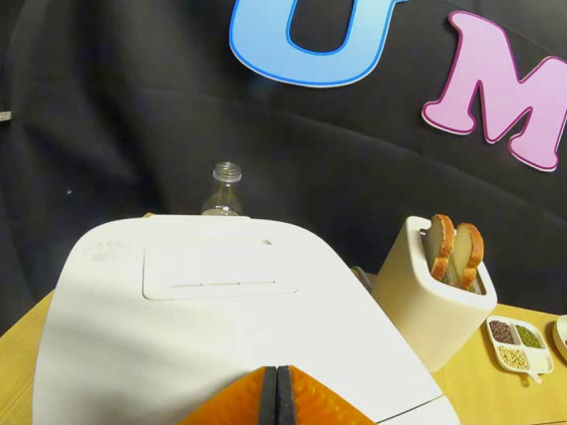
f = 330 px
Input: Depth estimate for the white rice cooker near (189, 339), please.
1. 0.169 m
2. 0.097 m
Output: 1
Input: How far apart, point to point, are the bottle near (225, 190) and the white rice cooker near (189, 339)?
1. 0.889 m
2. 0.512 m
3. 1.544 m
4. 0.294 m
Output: 4
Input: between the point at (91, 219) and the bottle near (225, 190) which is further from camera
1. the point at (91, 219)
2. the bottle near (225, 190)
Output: 1
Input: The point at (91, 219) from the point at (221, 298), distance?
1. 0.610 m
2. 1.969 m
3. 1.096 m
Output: 1
